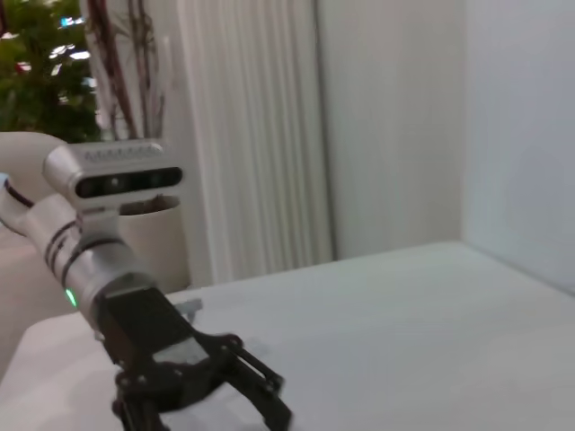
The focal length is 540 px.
**Question:** Is pixel (x=423, y=219) nearer the camera than pixel (x=497, y=96), or is it the reverse?
**Answer:** Pixel (x=497, y=96)

**Question:** Compare the depth of pixel (x=116, y=328) and pixel (x=344, y=252). Which is farther?
**Answer:** Pixel (x=344, y=252)

**Question:** What's the depth of pixel (x=340, y=214) in this frame?
**Answer:** 7 feet

**Question:** Measure the straight-line distance from pixel (x=421, y=39) to pixel (x=116, y=328).
**Answer:** 3 feet

**Question:** How far from pixel (x=423, y=219) is pixel (x=497, y=96)?
**Answer:** 2 feet

**Question:** What is the distance between the camera and pixel (x=421, y=39)?
**Answer:** 4 feet

**Question:** What is the distance between pixel (x=344, y=252) and pixel (x=419, y=39), measured point to point?
**Answer:** 3 feet

